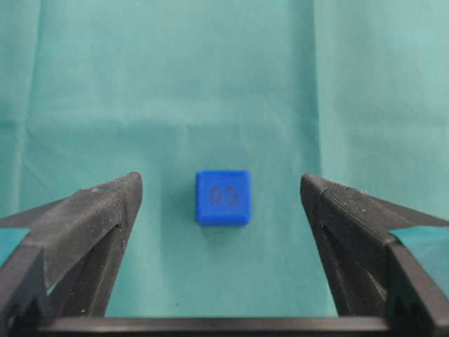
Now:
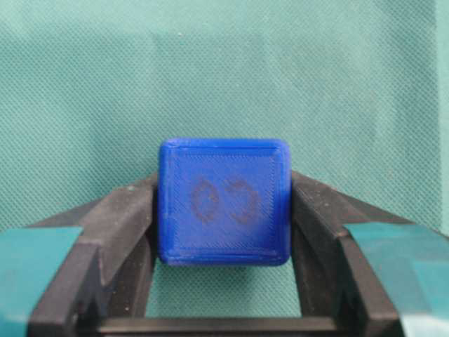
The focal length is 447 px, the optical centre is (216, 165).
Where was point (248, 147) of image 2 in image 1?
[231, 174]
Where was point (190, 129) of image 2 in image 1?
[205, 169]
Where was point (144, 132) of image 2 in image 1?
[183, 170]
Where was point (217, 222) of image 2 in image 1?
[219, 204]
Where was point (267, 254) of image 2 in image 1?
[239, 217]
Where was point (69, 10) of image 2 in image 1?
[147, 114]
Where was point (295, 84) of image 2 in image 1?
[254, 147]
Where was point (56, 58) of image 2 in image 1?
[142, 136]
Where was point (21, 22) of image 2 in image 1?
[125, 119]
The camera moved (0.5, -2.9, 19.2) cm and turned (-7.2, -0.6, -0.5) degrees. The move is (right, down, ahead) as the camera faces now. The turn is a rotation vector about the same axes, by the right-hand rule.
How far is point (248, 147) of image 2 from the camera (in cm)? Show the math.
Match in image 1: (231, 174)
Lens distortion: small
Without the rotation = (231, 174) rotated by (7.2, 0.6, 0.5) degrees = (236, 118)
Shift in y = 118 - 147 = -29 px
Pixels from centre = 118 - 165 = -47 px
Depth = (focal length × move down - pixels from centre × move ahead) / shift = (447 × (-2.9) - (-47) × 19.2) / (-29) = (-1296.3 - (-902.4)) / (-29) = -393.9 / (-29) = 13.6 cm
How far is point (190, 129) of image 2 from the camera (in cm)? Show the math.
Match in image 1: (205, 169)
Lens distortion: small
Without the rotation = (205, 169) rotated by (7.2, 0.6, 0.5) degrees = (210, 113)
Shift in x = 210 - 190 = 20 px
Pixels from centre = 210 - 216 = -6 px
Depth = (focal length × move right - pixels from centre × move ahead) / shift = (447 × 0.5 - (-6) × 19.2) / 20 = (223.5 - (-115.2)) / 20 = 338.7 / 20 = 16.9 cm
